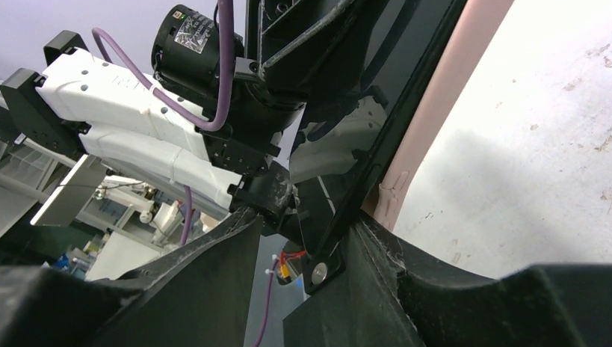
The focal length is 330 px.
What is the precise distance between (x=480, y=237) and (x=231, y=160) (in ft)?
0.787

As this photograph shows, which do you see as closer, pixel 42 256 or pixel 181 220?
pixel 181 220

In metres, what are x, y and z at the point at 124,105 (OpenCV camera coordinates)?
(-0.179, -0.067, 0.319)

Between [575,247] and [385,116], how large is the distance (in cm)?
22.6

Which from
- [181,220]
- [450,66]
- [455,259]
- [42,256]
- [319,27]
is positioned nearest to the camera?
[450,66]

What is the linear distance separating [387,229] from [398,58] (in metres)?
0.054

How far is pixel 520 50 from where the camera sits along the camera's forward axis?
0.369 metres

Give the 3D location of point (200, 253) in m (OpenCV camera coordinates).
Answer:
(-0.028, 0.022, 0.087)

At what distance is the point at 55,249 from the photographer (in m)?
2.793

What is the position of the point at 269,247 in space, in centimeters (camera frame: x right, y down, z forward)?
(-6.8, 13.7, 60.6)

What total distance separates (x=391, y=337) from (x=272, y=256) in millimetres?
505

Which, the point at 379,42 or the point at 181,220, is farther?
the point at 181,220

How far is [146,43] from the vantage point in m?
0.597

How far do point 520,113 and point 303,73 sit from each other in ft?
0.911

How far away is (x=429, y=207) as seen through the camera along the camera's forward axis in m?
0.355

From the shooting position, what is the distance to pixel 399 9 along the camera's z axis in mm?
92

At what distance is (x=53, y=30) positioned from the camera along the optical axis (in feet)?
1.887

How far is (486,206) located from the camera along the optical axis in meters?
0.299

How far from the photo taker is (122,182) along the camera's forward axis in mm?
1369

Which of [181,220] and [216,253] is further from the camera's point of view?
[181,220]

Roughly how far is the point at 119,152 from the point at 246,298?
13.70 inches

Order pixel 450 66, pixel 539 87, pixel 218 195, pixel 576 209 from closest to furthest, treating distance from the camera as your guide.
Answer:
pixel 450 66 → pixel 576 209 → pixel 539 87 → pixel 218 195

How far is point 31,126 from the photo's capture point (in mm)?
358
